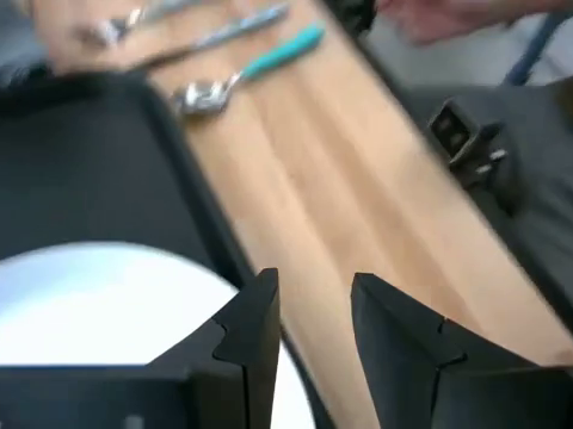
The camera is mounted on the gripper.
Measured from the camera, the spot at (100,120) is 0.400 m away.
Relative to the camera, the spot at (566,196) sits at a depth of 0.632 m.
In this photo, of the spot at (6,268) and the spot at (23,119), the more distant one is the spot at (23,119).
Along the camera's viewing axis, the spot at (264,235) is 0.358 m out.
Seen from the camera, the spot at (266,298) lies at a depth of 0.086 m.
